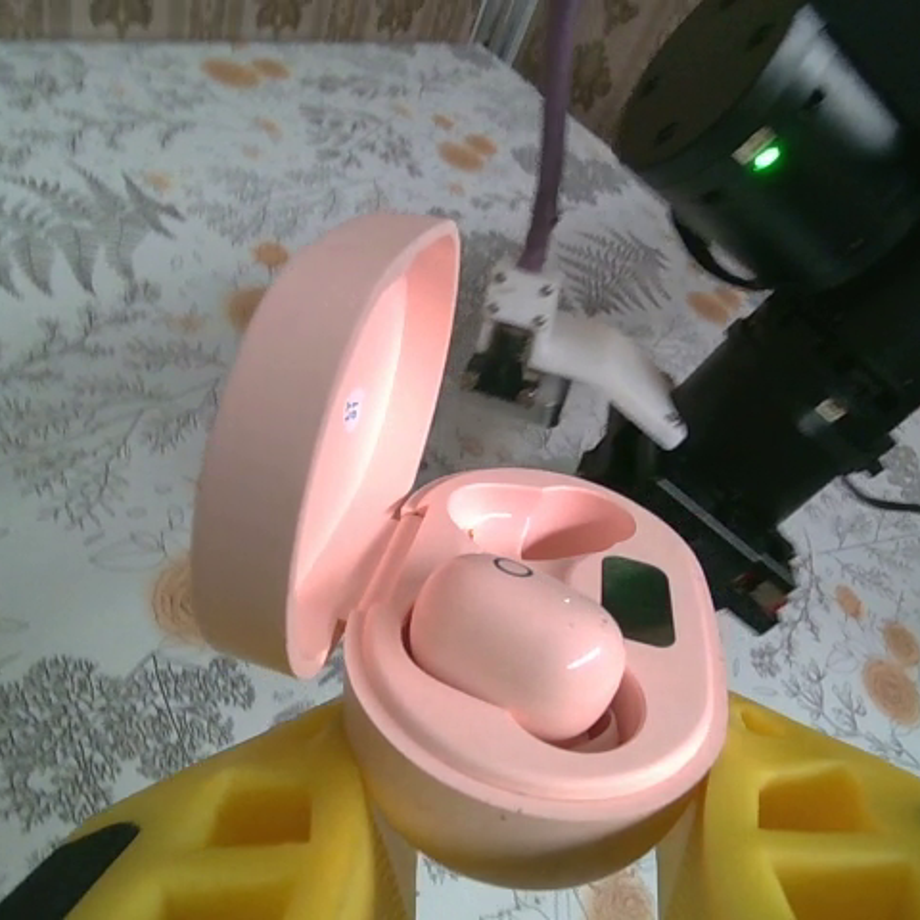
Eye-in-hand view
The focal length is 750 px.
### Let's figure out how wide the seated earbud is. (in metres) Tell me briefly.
The seated earbud is approximately 0.013 metres in width.

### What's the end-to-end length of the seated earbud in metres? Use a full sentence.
The physical length of the seated earbud comes to roughly 0.020 metres.

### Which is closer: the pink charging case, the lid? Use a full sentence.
Of the two, the pink charging case and the lid, the one nearest the camera is the lid.

